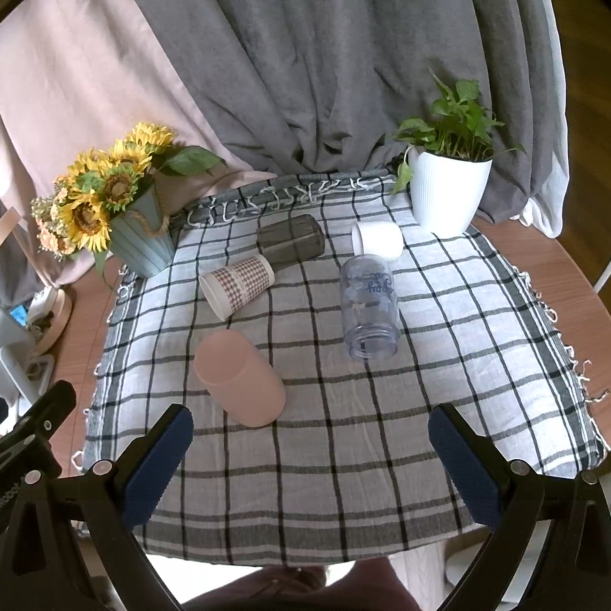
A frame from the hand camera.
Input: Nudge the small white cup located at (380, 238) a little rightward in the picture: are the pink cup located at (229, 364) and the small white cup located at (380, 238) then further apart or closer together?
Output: further apart
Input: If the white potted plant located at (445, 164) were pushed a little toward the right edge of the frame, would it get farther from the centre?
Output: yes
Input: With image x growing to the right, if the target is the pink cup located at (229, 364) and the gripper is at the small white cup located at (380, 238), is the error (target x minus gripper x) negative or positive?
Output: negative
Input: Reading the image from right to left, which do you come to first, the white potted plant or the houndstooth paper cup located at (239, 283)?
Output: the white potted plant
